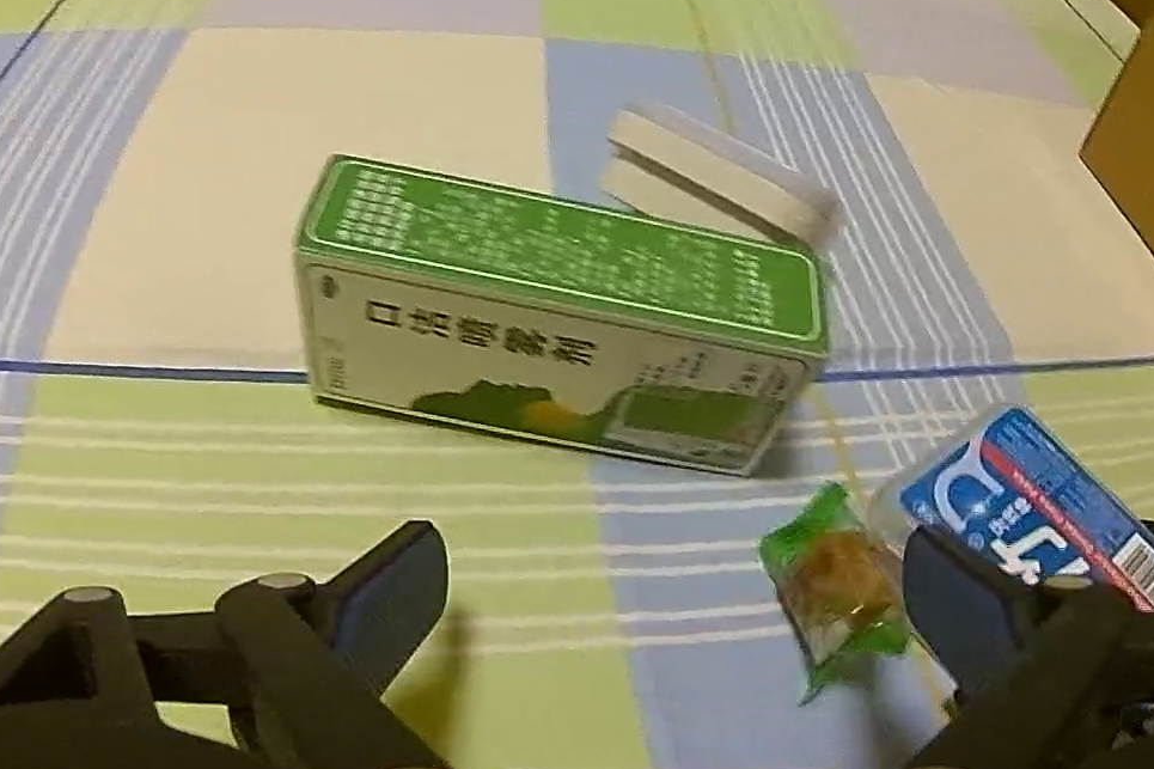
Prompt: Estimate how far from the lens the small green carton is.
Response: 17.9 cm.

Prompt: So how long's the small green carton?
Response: 11.2 cm.

